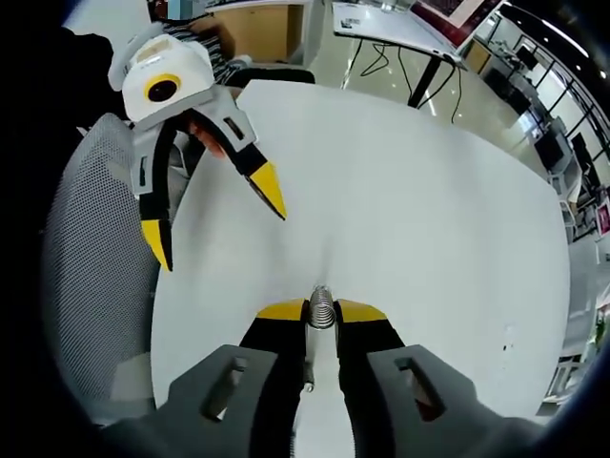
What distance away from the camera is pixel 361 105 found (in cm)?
35.3

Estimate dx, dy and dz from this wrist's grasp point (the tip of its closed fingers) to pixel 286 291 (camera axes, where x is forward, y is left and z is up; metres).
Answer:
(0.091, 0.033, -0.016)

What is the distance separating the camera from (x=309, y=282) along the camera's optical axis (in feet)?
0.732

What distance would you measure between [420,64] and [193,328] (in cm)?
299.7

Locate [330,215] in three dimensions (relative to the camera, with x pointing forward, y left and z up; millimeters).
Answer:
(259, -23, 9)

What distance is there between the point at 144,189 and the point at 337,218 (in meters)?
0.219

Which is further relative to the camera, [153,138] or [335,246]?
[335,246]

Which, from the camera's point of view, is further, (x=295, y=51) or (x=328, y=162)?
(x=295, y=51)

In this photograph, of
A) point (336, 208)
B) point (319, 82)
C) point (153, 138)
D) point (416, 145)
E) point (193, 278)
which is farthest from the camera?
point (319, 82)

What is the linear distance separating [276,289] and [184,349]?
5.70 inches

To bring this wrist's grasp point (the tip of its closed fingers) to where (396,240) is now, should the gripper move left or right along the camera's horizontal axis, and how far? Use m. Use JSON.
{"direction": "right", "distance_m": 0.108}

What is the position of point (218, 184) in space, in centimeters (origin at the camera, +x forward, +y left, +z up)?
(26.3, 13.2, 5.3)

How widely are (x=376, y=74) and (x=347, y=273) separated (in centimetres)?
218.2

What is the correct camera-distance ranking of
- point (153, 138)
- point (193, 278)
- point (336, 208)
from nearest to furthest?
1. point (153, 138)
2. point (193, 278)
3. point (336, 208)

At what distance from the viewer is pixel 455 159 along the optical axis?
1.051ft

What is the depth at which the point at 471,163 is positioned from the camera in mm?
320

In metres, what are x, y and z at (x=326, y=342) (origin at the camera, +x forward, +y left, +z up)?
(0.197, -0.016, -0.133)

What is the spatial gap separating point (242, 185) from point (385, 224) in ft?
0.664

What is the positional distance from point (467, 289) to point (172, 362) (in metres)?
0.427

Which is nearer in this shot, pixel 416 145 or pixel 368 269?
pixel 368 269

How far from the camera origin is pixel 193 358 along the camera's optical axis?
16.8cm

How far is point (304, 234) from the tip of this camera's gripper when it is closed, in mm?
130

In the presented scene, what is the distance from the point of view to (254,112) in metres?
0.328

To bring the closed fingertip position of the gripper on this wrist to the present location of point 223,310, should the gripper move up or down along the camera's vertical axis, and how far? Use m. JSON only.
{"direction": "down", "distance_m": 0.039}

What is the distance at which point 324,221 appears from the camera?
25.5 cm

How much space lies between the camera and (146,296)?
0.692 ft

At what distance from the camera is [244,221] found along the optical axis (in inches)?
9.64
